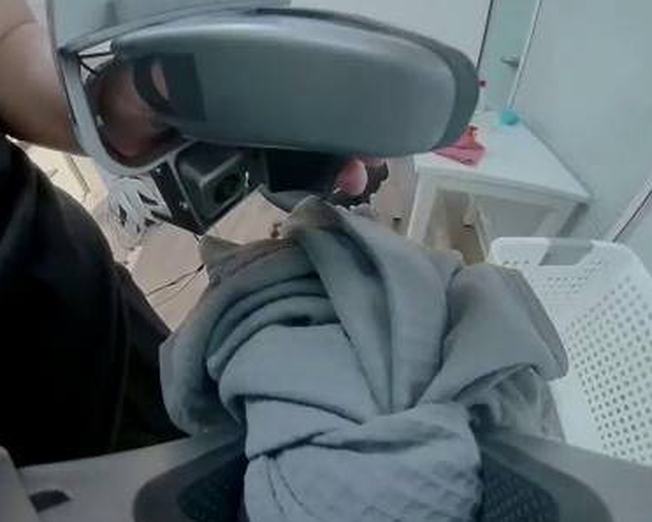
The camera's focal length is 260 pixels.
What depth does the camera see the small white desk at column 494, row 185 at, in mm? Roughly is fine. 699
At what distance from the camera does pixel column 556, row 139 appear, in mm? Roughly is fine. 820
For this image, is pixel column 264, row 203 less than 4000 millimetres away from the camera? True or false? True
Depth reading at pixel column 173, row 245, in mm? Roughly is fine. 1697
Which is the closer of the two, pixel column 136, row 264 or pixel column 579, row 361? pixel column 579, row 361
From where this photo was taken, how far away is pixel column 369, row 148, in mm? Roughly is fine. 64
